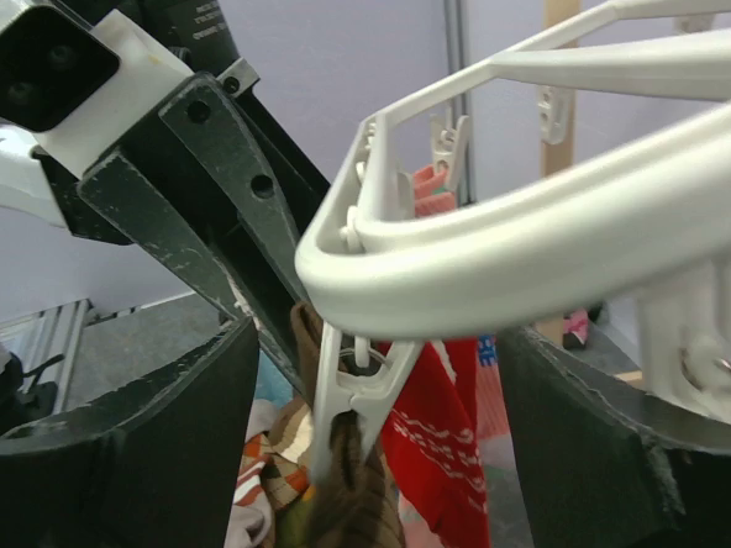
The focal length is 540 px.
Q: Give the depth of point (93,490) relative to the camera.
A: About 6.6 cm.
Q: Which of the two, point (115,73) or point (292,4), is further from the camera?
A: I think point (292,4).
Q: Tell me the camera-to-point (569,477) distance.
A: About 9.2 cm.
